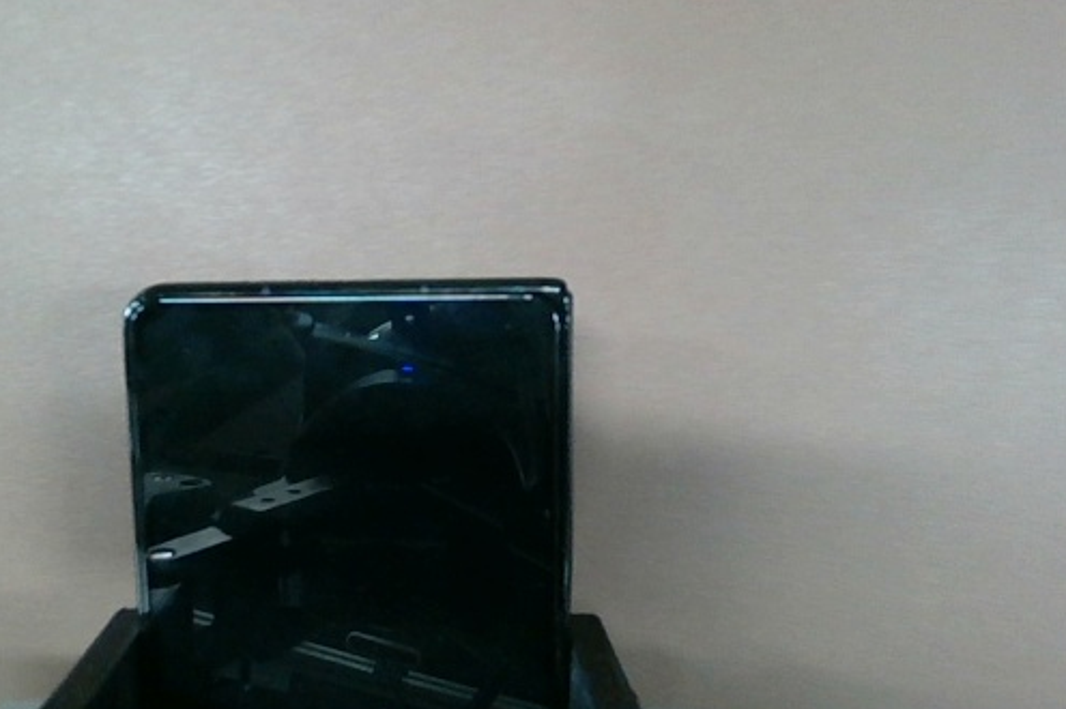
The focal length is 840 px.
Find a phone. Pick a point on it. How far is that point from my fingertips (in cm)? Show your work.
Where the fingertips would meet: pixel (358, 644), depth ≈ 16.4 cm
Phone: pixel (353, 447), depth ≈ 13.1 cm
Forward = object depth - fingertip depth = 13.1 - 16.4 = -3.3 cm
Right of the fingertips ≈ 0.1 cm
Down from the fingertips ≈ -4.4 cm
Total distance = √(forward² + right² + down²) = √((-3.3)² + 0.1² + (-4.4)²) = 5.5 cm
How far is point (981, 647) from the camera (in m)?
0.174
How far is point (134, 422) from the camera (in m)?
0.131
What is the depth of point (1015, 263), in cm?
17.2
